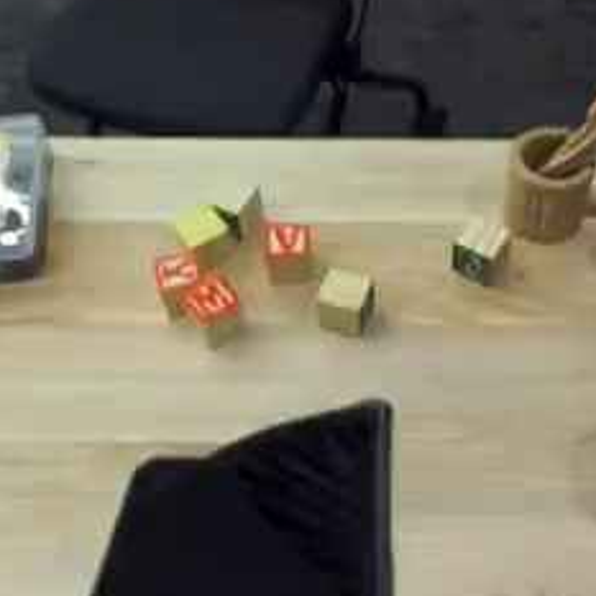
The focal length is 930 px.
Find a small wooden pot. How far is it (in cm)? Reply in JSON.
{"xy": [546, 200], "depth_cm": 63.5}
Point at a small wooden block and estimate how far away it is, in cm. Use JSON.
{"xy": [346, 290], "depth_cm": 60.7}
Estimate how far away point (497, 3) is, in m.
2.235
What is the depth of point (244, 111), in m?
1.369
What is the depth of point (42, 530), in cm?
54.4
